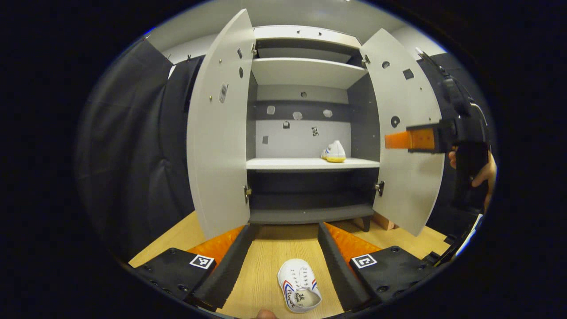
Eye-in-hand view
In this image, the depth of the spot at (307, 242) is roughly 48 cm.
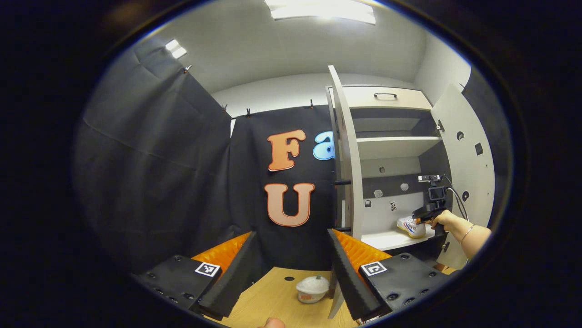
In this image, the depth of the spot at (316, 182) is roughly 86 cm.
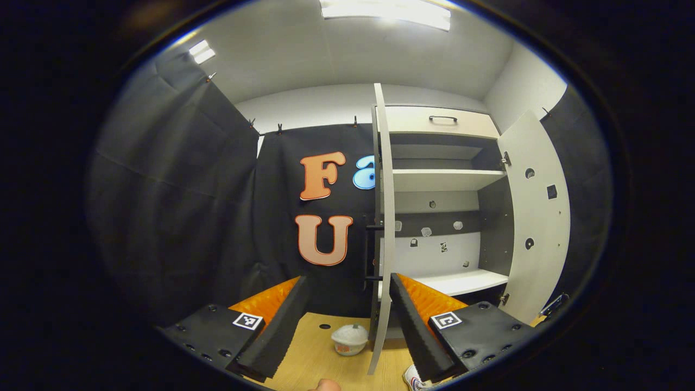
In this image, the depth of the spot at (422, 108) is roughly 53 cm.
